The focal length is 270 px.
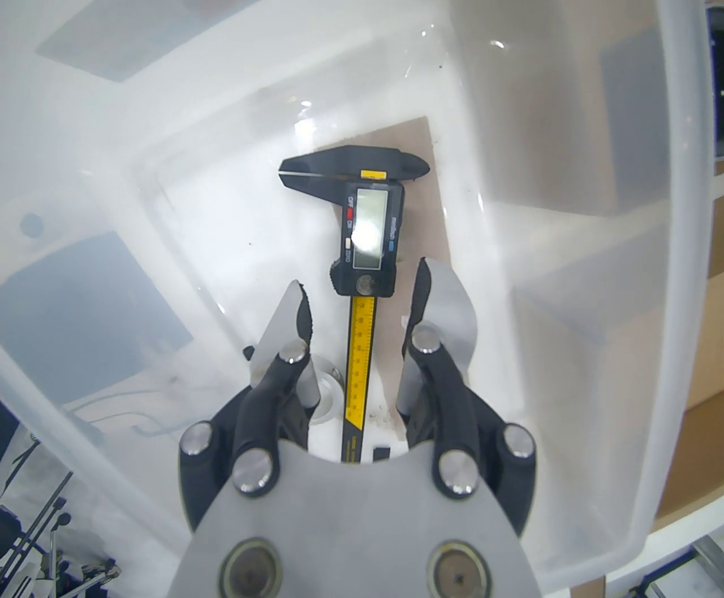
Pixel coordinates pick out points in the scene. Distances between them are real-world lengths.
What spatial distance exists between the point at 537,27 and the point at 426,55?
5.7 centimetres

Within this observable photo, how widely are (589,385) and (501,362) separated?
64mm

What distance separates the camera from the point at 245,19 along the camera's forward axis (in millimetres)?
112

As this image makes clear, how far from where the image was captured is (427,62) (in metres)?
0.122

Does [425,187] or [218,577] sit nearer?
[218,577]

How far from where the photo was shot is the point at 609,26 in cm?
11.6

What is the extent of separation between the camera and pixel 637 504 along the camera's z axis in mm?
109

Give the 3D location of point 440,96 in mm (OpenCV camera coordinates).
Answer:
(39, -93, 128)

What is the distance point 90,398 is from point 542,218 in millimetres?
322

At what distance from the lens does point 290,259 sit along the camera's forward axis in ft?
0.507

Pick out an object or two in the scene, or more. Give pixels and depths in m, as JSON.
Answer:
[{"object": "digital caliper", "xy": [368, 233], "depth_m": 0.126}]

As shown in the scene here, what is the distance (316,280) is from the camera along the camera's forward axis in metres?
0.160

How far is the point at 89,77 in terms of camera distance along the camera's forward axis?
0.115 metres

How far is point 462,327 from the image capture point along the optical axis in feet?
0.310

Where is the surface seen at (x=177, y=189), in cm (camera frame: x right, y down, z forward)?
(-9.6, -5.2, 13.8)

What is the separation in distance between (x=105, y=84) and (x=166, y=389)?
184 mm

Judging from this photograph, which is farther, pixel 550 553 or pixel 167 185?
pixel 550 553

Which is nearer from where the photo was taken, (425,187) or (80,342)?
(425,187)
